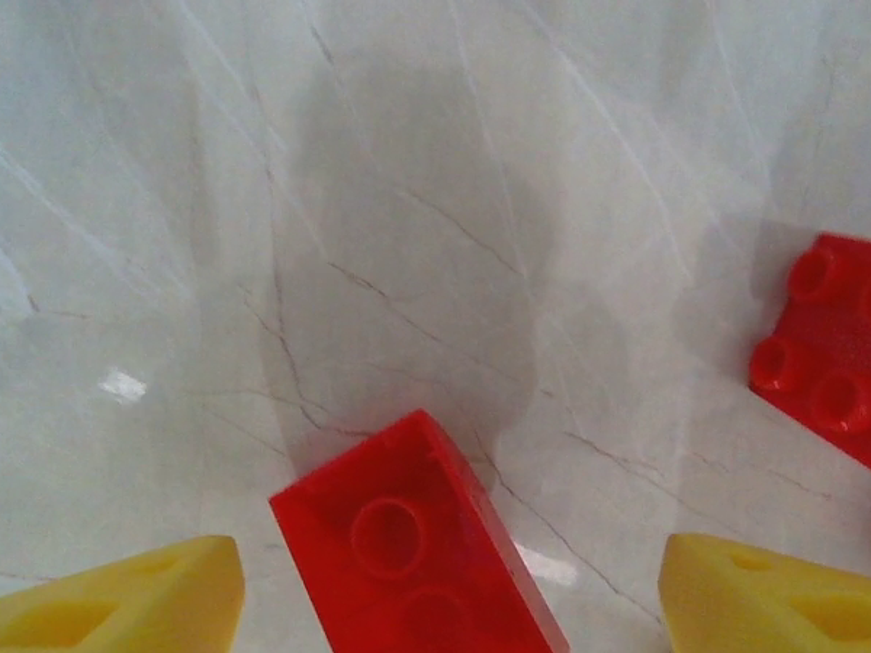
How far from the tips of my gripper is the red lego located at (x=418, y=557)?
Approximately 0.4 inches.
